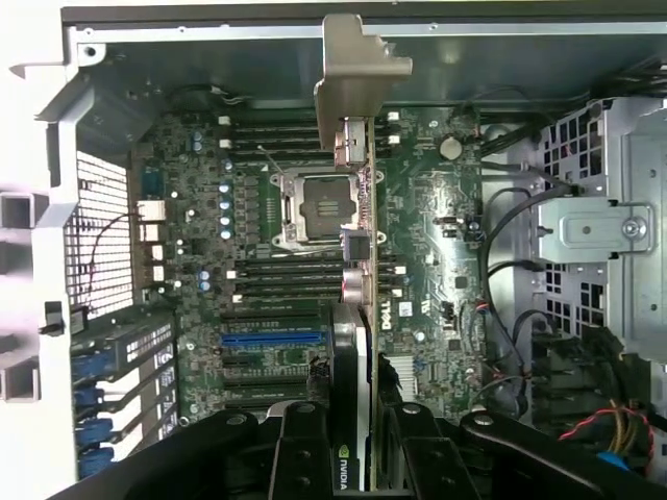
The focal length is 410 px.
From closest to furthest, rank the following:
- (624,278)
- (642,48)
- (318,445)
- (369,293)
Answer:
(318,445) < (369,293) < (642,48) < (624,278)

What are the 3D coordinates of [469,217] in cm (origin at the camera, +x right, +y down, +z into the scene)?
(12.7, -3.5, 37.9)

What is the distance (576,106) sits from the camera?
36.5cm

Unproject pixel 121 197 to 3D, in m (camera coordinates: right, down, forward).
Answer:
(-0.167, -0.045, 0.322)

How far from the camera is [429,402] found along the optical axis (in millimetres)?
381

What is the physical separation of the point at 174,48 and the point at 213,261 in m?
0.188

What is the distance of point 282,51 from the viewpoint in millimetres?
251

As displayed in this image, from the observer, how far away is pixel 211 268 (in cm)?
37.2

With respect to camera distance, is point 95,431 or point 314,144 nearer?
point 95,431

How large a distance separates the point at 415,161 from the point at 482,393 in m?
0.225

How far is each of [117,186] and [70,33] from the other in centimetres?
12.0

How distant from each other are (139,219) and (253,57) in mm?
169

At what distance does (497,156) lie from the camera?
0.395 m

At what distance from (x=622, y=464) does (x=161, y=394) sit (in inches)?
14.18

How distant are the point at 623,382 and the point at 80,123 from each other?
40.6 cm

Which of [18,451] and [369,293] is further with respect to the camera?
[18,451]

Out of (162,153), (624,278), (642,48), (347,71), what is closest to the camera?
(347,71)

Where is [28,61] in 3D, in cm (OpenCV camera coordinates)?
(-16.3, -10.4, 21.8)

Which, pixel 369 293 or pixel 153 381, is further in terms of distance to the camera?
pixel 153 381

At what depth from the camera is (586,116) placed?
1.059ft

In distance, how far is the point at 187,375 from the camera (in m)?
0.376

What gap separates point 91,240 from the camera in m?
0.270

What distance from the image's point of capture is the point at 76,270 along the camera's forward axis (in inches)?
9.52
